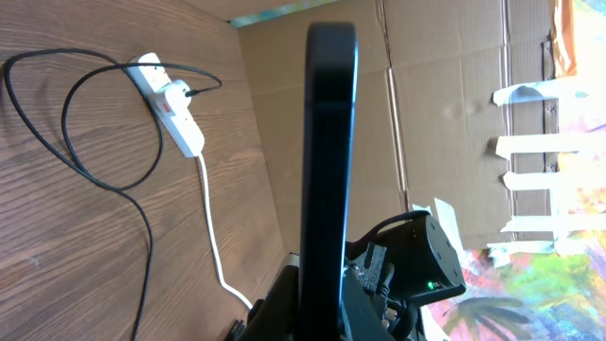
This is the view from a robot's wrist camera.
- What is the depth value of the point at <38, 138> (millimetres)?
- 363mm
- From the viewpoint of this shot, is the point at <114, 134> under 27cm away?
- Nope
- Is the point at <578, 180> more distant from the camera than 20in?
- Yep
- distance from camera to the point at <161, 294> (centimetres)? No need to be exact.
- 52cm
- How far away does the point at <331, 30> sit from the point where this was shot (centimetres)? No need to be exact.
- 6cm
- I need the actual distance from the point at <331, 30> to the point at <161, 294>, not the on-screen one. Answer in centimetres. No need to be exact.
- 57cm
